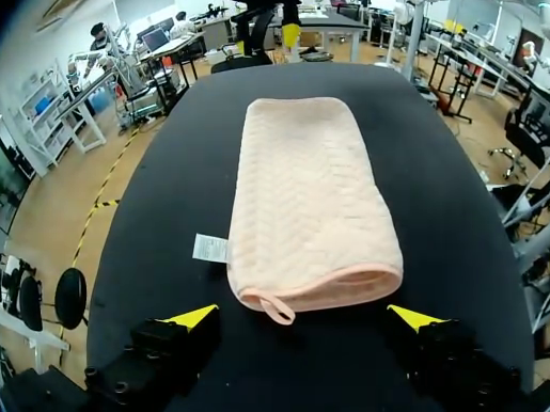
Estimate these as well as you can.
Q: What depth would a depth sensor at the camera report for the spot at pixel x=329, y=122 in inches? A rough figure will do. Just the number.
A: 13
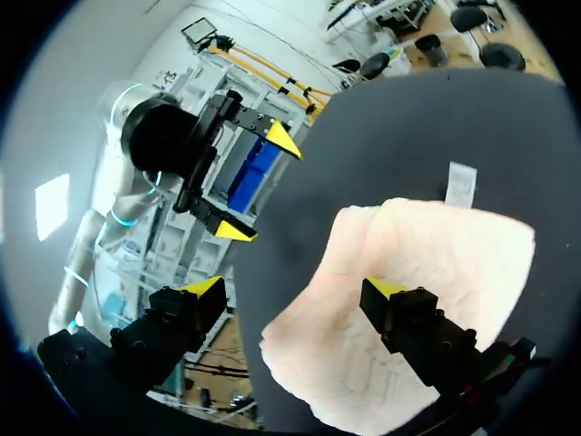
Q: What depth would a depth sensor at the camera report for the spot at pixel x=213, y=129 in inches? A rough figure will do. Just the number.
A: 7
